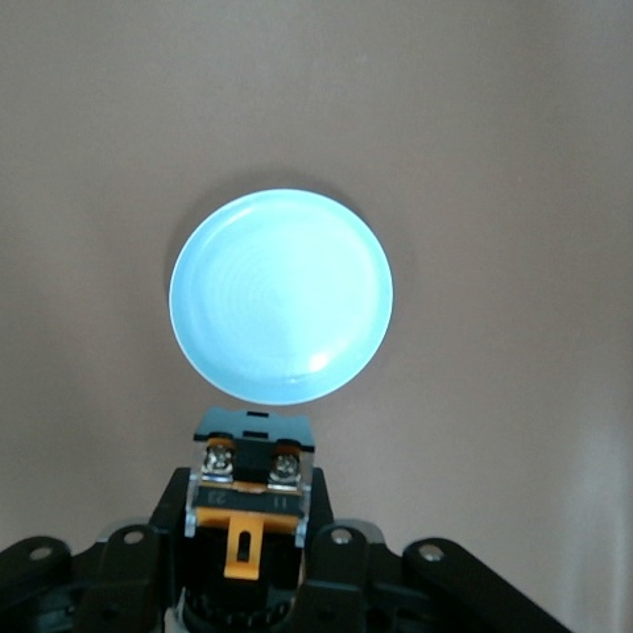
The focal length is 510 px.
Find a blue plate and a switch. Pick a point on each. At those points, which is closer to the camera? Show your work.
Blue plate: at (281, 294), depth ≈ 43.4 cm
Switch: at (245, 507), depth ≈ 11.3 cm
Compare the depths: 11.3 < 43.4
Closer: switch
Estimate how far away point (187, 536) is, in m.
0.126
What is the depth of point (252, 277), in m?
0.428
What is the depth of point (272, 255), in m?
0.423
